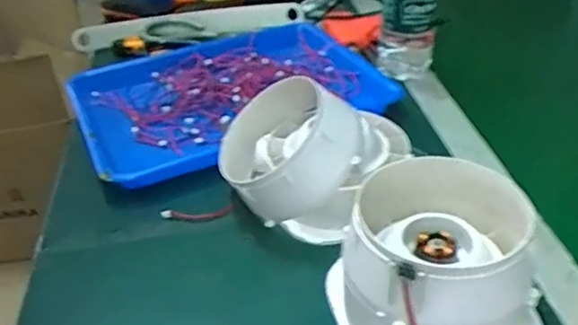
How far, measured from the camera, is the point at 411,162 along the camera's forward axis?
1.422ft

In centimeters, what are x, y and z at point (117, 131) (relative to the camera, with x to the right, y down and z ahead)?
(-18.8, -3.4, 65.7)

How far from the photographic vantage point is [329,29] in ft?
2.70

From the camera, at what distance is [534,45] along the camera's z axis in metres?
0.99

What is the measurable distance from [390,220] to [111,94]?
445mm

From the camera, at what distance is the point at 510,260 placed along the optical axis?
36.0 cm

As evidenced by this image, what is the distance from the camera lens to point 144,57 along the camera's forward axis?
30.25 inches

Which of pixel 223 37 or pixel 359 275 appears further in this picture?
pixel 223 37

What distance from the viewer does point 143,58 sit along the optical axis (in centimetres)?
76.9

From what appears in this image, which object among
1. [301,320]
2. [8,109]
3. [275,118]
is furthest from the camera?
[8,109]

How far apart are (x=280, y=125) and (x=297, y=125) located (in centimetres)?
1.6

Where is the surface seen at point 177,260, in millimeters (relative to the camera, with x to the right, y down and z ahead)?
(-94, 83, 506)

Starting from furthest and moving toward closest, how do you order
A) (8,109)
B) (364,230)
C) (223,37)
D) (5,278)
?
(5,278), (8,109), (223,37), (364,230)

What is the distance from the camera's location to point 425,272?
35.3 centimetres

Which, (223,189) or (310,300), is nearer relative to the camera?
(310,300)

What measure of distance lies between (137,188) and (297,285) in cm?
20.2

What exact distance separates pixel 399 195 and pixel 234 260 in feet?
0.49

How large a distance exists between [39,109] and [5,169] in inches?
7.91

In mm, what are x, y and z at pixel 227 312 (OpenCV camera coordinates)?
(-47, 115, 459)

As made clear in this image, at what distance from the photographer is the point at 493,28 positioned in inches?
37.20

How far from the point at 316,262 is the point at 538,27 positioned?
0.72m

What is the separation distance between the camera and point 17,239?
1512 mm

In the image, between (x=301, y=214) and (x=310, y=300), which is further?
(x=301, y=214)
